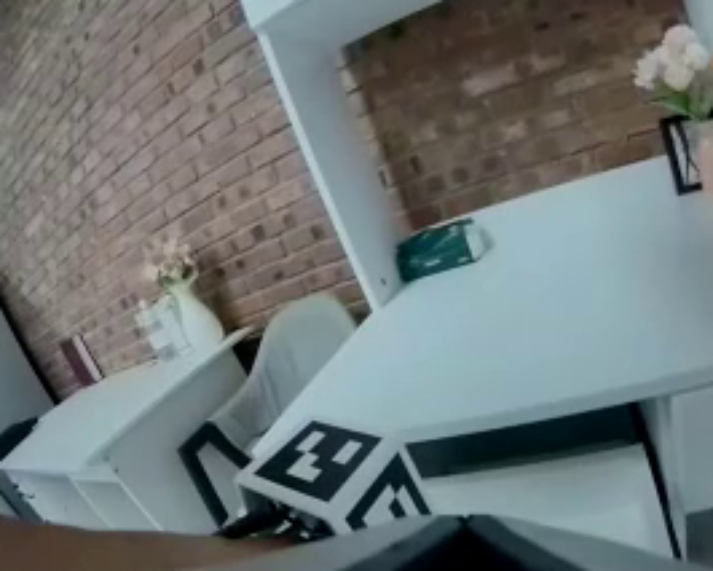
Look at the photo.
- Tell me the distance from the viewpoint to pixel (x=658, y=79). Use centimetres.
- 51.3 centimeters.
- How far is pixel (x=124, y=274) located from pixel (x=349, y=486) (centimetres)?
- 153.3 centimeters.
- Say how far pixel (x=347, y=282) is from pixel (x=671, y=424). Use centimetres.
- 92.4 centimeters.
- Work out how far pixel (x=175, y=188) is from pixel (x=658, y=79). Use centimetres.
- 126.4 centimeters.
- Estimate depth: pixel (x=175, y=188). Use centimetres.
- 123.0 centimeters.
